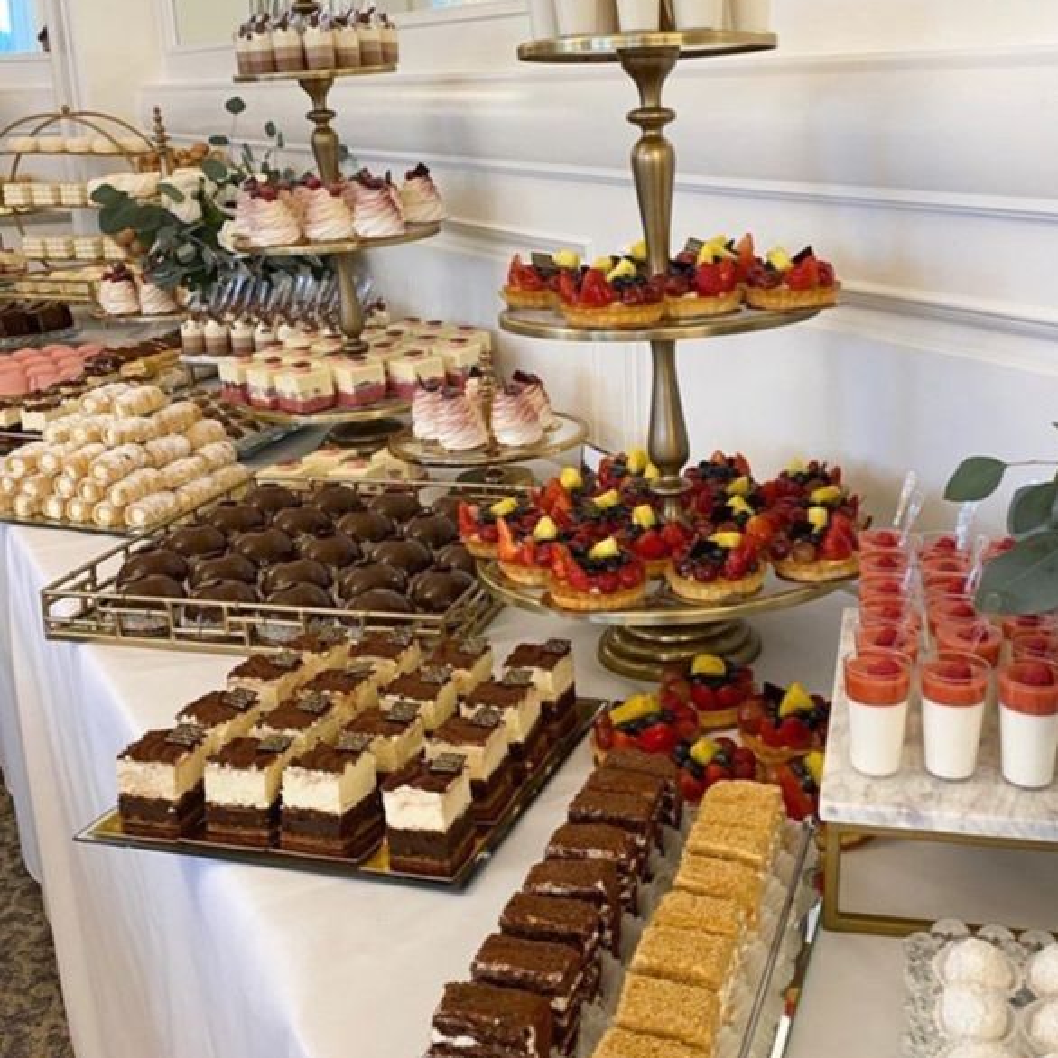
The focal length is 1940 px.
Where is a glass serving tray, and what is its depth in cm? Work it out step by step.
Position in the image: (378, 854)
Edges: (74, 836), (584, 735)
Size in pixels = √((584 - 74)² + (836 - 735)²) = 520 px
Physical size ≈ 37.5 cm
Distance from the camera = focal length · physical size / size in pixels = 1940 · 37.5 / 520 = 139.9 cm
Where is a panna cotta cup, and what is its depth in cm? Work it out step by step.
Position in the image: (1031, 719)
Edges: (1028, 789), (1035, 659)
Size in pixels = √((1035 - 1028)² + (789 - 659)²) = 130 px
Physical size ≈ 8.1 cm
Distance from the camera = focal length · physical size / size in pixels = 1940 · 8.1 / 130 = 120.9 cm
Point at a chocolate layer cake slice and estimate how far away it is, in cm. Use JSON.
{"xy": [493, 1042], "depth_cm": 109.6}
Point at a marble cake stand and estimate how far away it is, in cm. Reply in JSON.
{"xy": [932, 806], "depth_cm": 121.0}
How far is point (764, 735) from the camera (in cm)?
143.0
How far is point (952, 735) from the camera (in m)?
1.222
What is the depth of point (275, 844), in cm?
139.6
